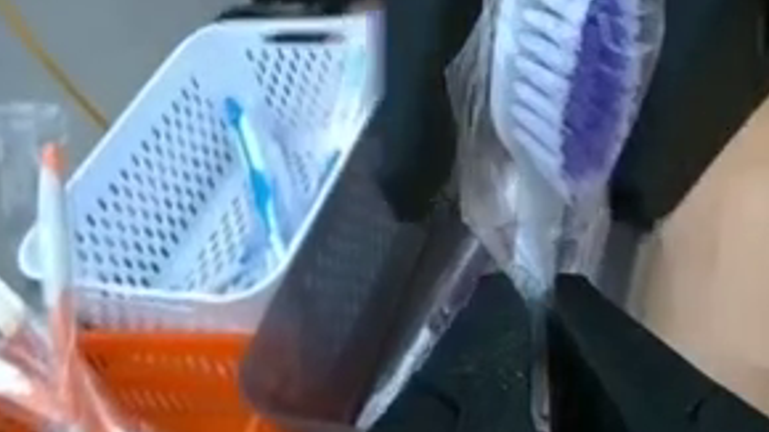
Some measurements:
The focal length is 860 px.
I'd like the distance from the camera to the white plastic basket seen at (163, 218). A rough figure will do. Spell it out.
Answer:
forty-eight centimetres
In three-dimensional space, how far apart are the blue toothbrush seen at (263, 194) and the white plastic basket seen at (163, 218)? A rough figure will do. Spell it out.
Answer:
seven centimetres
